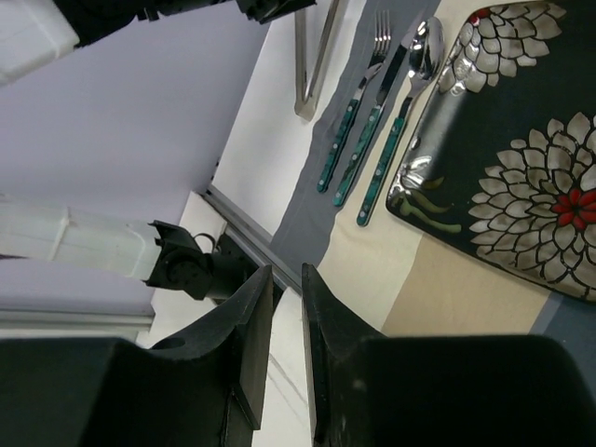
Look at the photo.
How far left/right must the TCP travel to sit in line with the black floral plate at <495, 177>? Round it. Reply in plain English. The side offset from the fingertips to the black floral plate at <495, 177> works out to 16 centimeters right.
How far are the tips of the gripper jaws from the fork at <382, 20>? Round it. Reply in plain English. The fork at <382, 20> sits 39 centimeters from the gripper's fingertips.
How far must the jaws travel forward to reach the level of the black floral plate at <495, 177>? Round it. Reply in plain English. Projected onto the approach axis, the distance from the fingertips to the black floral plate at <495, 177> comes to 13 centimeters.
